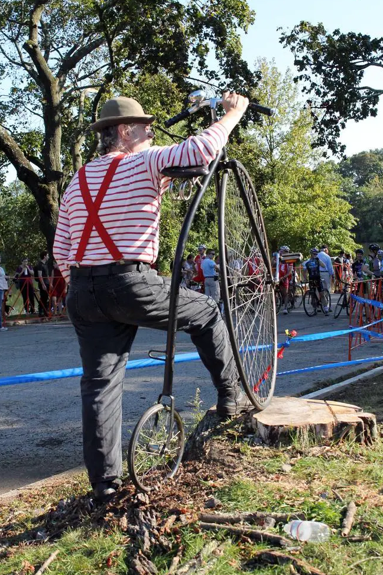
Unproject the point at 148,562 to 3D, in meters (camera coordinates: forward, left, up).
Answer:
(2.68, 0.18, -1.14)

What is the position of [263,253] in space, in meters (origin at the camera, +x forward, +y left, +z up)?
(4.25, -0.47, 0.23)

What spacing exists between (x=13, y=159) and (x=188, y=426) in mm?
18162

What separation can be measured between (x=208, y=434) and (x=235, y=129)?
20.8 metres

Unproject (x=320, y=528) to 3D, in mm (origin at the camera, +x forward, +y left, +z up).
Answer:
(2755, -552, -1029)

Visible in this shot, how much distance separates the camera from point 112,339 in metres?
3.34

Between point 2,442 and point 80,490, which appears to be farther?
point 2,442

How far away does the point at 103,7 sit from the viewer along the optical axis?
22587 millimetres

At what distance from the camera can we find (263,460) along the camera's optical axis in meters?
3.55

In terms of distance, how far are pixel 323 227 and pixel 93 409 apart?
1752 inches

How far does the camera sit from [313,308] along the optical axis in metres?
19.4

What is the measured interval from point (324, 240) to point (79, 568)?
4551 cm

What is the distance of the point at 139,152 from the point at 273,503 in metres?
1.83

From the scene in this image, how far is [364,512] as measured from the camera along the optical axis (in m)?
2.89

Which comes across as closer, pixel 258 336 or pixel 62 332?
pixel 258 336

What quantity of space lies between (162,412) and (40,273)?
19.3 m

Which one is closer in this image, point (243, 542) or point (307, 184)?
point (243, 542)

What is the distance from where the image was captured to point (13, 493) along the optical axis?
418cm

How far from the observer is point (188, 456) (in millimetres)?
3849

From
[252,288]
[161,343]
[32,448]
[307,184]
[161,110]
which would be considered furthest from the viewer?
[307,184]

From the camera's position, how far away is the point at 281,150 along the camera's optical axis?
41.1 metres

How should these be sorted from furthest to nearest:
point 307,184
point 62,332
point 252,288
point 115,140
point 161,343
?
1. point 307,184
2. point 62,332
3. point 161,343
4. point 252,288
5. point 115,140

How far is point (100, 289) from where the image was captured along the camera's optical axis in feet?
10.5
